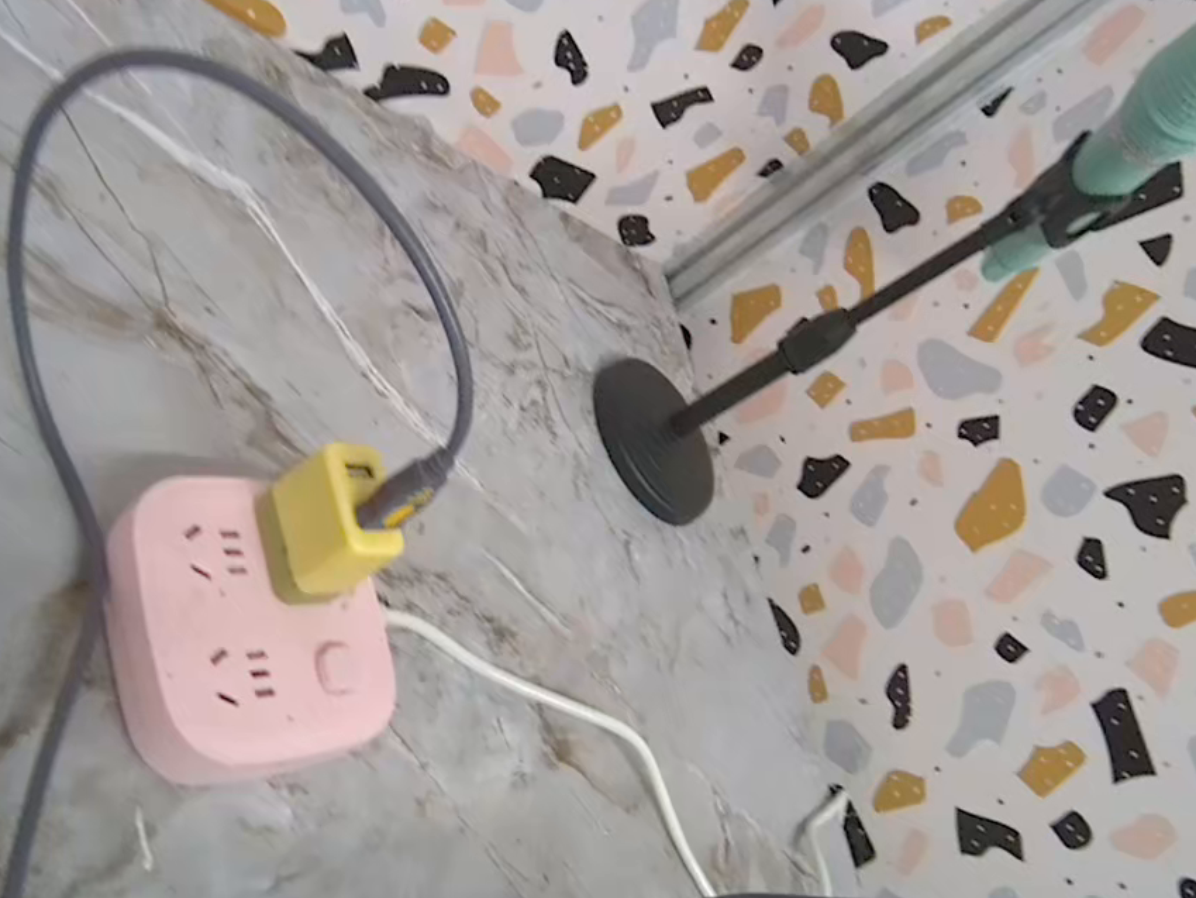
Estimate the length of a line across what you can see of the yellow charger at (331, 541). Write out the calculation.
Actual span ≈ 4.7 cm
Edge pixels: (309, 457), (347, 597)
Span in the image = √((347 − 309)² + (597 − 457)²) = 145 px
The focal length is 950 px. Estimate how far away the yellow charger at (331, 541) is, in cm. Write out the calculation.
Depth = focal length × actual span ÷ span in the image = 950 × 4.7 ÷ 145 = 30.8 cm
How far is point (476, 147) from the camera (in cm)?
67.0
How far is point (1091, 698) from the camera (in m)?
0.60
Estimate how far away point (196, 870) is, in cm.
30.8
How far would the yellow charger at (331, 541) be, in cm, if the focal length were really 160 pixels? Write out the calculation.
Depth = focal length × actual span ÷ span in the image = 160 × 4.7 ÷ 145 = 5.2 cm
